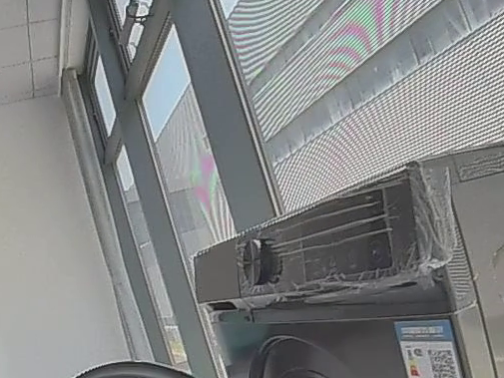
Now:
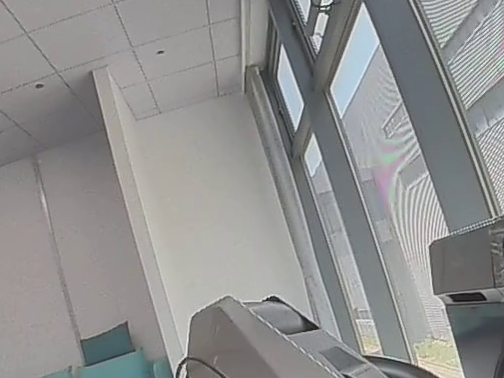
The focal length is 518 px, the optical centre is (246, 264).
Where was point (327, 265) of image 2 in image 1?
[136, 273]
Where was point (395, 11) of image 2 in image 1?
[202, 29]
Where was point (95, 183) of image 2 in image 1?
out of view
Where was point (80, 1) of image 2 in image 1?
out of view
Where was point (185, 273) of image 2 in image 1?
out of view
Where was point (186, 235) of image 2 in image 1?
out of view
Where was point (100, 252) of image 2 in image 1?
out of view
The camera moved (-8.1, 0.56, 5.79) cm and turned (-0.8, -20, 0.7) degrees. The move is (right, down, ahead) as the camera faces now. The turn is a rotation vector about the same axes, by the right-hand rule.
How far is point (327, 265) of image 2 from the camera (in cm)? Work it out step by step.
Same point in image 1: (136, 273)
Lens distortion: small
Without the rotation = (136, 273) rotated by (0.8, 20, -0.7) degrees = (319, 266)
Parallax in x = 319 - 327 = -8 px, too small to triangulate
Depth ≈ 465.2 cm
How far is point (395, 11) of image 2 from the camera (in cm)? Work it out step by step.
Same point in image 1: (202, 29)
Lens distortion: too large to triangulate
Depth ≈ 177.2 cm
